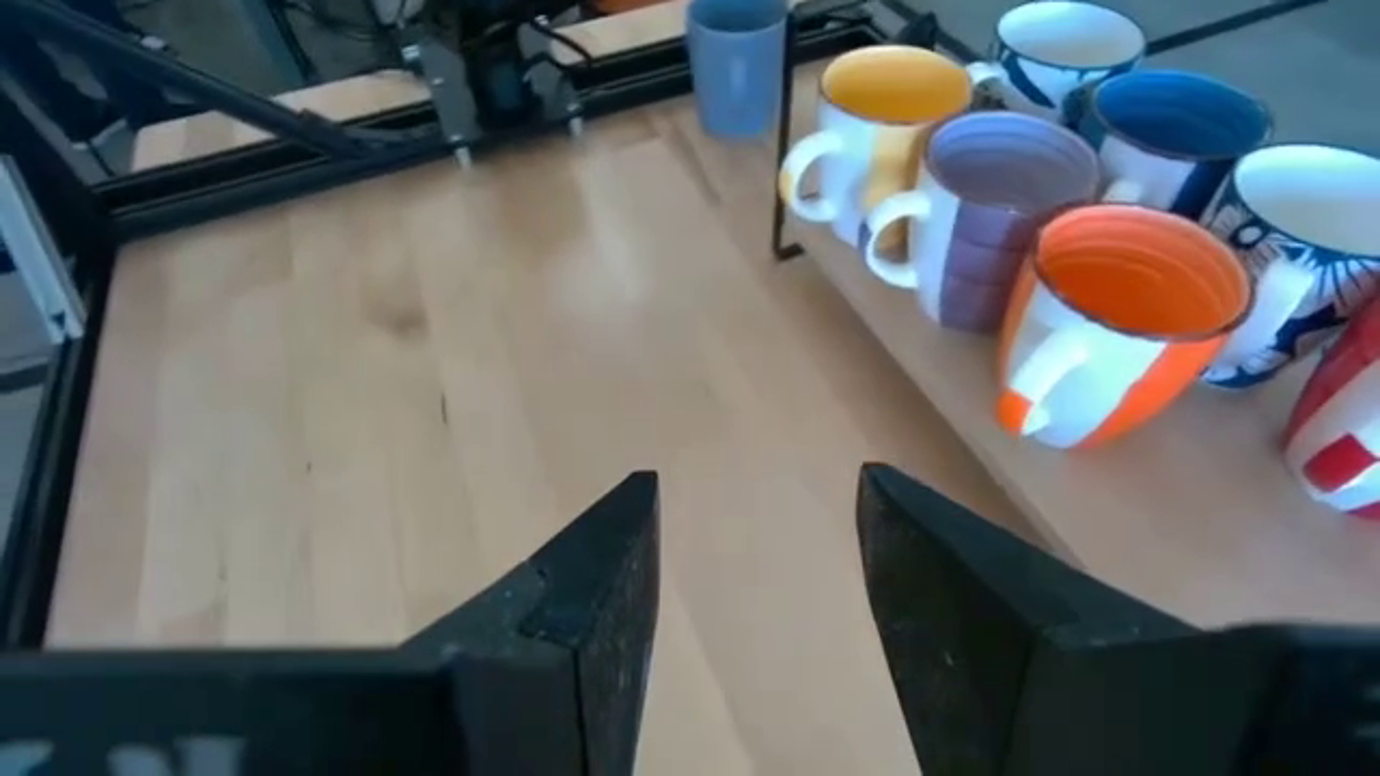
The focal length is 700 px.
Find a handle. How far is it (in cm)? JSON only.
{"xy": [902, 205], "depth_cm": 36.5}
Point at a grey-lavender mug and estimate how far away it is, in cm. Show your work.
Pixel: (729, 82)
Endpoints: (693, 68), (781, 68)
Apparent size = 781 − 693 = 88 px
Actual size ≈ 7.5 cm
Distance from the camera = focal length × actual size ÷ apparent size = 700 × 7.5 ÷ 88 = 59.7 cm
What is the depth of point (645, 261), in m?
0.54
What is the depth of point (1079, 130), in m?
0.39
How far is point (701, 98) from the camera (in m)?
0.62
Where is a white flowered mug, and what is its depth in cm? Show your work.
Pixel: (1290, 214)
Endpoints: (1291, 145), (1291, 361)
Apparent size = 361 − 145 = 216 px
Actual size ≈ 10.7 cm
Distance from the camera = focal length × actual size ÷ apparent size = 700 × 10.7 ÷ 216 = 34.7 cm
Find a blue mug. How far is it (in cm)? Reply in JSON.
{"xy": [1171, 126], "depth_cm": 39.9}
